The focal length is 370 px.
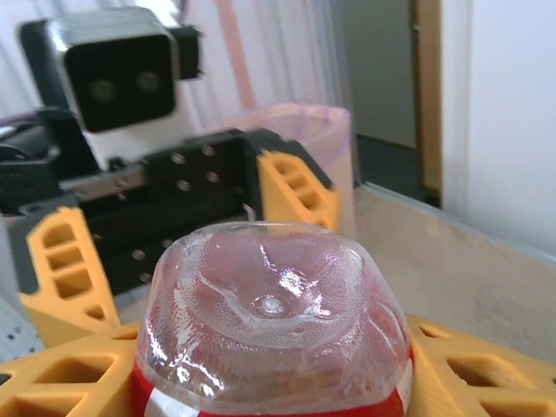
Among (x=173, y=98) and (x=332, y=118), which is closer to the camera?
(x=173, y=98)

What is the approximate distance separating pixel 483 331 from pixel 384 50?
8.179 feet

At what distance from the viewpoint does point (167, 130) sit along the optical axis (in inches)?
7.39

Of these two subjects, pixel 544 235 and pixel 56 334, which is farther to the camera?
pixel 544 235

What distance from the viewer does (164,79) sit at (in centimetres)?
15.6

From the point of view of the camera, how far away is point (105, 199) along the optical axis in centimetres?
18.1

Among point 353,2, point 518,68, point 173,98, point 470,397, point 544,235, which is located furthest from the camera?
point 353,2

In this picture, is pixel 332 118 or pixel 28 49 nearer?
pixel 28 49

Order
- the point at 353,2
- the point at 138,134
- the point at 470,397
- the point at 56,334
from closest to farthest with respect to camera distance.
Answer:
the point at 470,397
the point at 56,334
the point at 138,134
the point at 353,2

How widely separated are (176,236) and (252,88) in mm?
703

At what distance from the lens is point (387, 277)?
2.279ft

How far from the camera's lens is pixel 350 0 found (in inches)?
105.60

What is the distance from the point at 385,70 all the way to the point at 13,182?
2810 millimetres

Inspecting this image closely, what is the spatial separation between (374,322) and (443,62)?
2.714 ft

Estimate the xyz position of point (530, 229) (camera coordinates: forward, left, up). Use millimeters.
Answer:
(750, -512, -43)

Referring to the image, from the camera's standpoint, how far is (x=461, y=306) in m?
0.60

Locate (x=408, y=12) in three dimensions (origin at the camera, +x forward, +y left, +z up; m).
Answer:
(2.316, -0.826, 1.243)

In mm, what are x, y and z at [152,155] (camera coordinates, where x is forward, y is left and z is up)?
(181, 61, 26)

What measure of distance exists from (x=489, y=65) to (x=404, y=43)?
2.01 metres

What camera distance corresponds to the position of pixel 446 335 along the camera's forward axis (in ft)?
0.28

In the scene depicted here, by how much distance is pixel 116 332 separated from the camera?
0.08 metres

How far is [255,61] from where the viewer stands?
32.39 inches

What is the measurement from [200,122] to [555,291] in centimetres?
71.9
